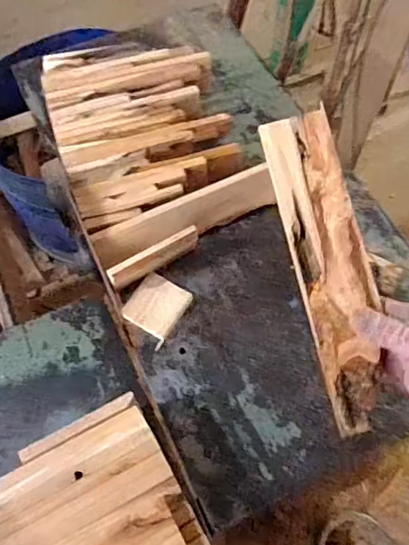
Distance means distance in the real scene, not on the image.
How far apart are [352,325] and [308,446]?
0.189 m

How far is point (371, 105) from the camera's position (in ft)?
5.065

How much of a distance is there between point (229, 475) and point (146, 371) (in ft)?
0.519

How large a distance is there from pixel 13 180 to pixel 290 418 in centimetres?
110.9

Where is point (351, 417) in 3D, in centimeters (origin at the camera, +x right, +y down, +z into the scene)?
(13.9, 13.7, 46.1)

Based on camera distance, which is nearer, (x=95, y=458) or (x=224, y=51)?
(x=95, y=458)

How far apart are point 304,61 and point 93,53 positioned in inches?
53.91

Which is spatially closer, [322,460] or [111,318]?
[322,460]

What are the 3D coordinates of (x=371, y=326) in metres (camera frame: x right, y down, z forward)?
(0.155, 0.050, 0.451)

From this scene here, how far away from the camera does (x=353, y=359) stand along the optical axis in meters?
0.464

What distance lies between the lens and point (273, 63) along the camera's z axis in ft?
6.170

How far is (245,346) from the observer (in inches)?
24.89

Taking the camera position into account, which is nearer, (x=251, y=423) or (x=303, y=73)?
(x=251, y=423)

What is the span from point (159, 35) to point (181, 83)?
0.190 metres

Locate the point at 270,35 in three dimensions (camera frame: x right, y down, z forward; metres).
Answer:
(0.243, -0.879, 1.824)

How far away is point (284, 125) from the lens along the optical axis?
1.624ft

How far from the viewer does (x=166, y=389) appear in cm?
60.0

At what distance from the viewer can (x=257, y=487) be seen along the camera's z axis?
55.4 cm

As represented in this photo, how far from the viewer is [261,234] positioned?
0.701 m

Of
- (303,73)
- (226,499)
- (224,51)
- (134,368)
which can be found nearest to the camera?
(226,499)

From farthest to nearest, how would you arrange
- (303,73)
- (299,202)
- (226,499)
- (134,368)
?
(303,73), (134,368), (226,499), (299,202)

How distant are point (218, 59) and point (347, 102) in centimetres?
80.6

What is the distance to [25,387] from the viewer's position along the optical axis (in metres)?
0.606
